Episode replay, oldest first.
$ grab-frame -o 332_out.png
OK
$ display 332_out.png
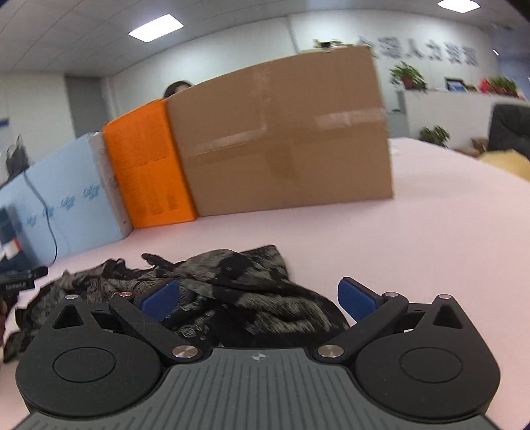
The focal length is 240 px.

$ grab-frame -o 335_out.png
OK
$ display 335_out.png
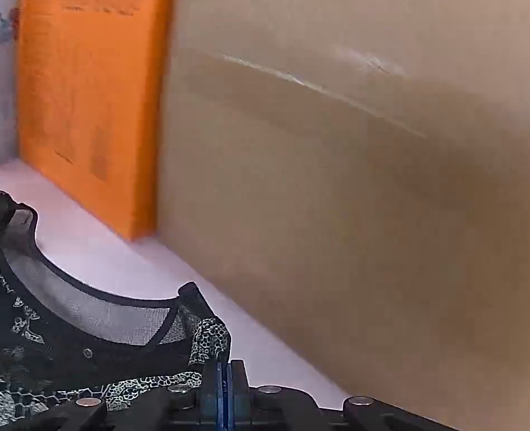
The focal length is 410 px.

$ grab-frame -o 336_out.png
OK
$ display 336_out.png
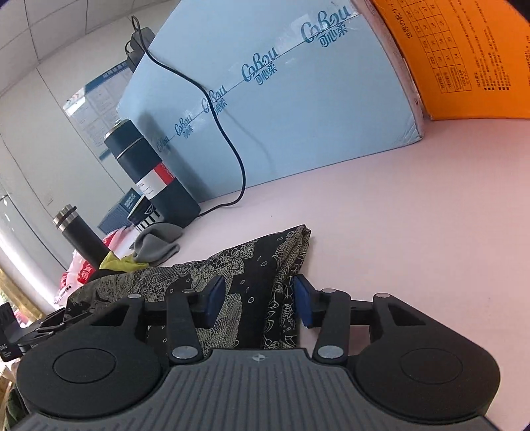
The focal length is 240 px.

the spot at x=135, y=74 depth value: 33 centimeters.
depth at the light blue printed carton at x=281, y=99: 25 centimeters.
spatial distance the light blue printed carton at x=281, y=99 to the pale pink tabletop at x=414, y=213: 19 centimeters.
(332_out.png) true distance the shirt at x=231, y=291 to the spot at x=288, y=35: 437 centimeters.
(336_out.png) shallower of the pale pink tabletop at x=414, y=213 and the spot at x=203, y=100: The pale pink tabletop at x=414, y=213.
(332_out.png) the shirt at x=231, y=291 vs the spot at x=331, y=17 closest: The shirt at x=231, y=291.
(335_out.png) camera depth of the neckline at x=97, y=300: 20 centimeters.
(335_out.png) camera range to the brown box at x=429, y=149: 13 centimeters.
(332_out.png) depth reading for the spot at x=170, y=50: 333 centimeters.
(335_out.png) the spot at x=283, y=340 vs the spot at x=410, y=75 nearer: The spot at x=410, y=75.
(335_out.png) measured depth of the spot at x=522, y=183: 11 centimeters.
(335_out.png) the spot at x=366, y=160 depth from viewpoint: 15 centimeters.
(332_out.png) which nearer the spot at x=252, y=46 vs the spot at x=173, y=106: The spot at x=173, y=106.
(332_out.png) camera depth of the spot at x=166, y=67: 345 centimeters.
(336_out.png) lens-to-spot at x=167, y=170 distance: 42 centimeters.
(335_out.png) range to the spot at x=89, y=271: 22 centimeters.
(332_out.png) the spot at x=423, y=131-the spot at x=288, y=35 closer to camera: The spot at x=423, y=131.
